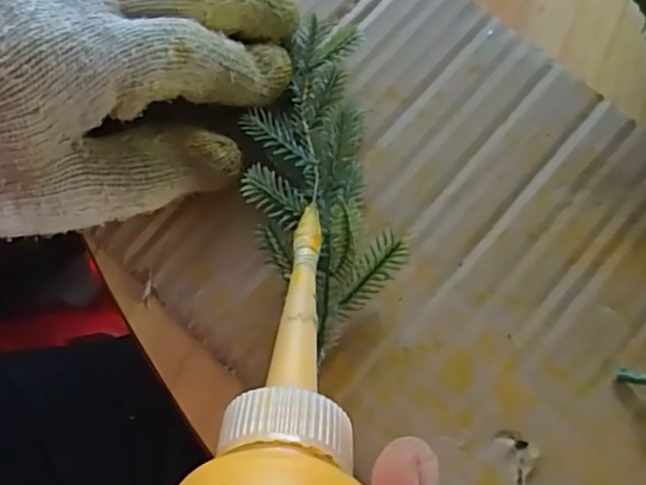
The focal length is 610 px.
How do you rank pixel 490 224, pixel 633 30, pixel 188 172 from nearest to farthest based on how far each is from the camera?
pixel 188 172 < pixel 490 224 < pixel 633 30

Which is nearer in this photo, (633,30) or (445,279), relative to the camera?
(445,279)

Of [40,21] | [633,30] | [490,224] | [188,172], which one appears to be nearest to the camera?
[40,21]

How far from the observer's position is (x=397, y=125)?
23.8cm

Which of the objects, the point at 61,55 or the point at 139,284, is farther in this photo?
the point at 139,284

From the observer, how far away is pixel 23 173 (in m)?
0.189

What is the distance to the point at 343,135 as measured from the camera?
0.704 feet

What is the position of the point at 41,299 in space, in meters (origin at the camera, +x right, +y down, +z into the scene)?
(-0.281, 0.057, 0.593)

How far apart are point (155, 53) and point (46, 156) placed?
1.88 inches

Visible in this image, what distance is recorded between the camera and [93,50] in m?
0.180

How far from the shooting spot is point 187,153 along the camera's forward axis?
20.4 cm

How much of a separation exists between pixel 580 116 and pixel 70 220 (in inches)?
7.59

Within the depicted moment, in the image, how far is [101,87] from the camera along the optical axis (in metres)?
0.183

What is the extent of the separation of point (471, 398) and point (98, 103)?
6.26 inches

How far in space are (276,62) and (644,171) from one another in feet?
0.468

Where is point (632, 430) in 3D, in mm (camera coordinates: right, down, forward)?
(104, 63, 218)

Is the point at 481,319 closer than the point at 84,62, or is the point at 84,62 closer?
the point at 84,62

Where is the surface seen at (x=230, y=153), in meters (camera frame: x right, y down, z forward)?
(-0.032, -0.031, 0.210)

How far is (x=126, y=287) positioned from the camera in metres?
0.222

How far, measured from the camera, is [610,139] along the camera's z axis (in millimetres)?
241

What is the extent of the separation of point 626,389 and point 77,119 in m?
0.205

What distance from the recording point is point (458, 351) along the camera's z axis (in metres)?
0.222

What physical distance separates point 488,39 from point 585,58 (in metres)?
0.042
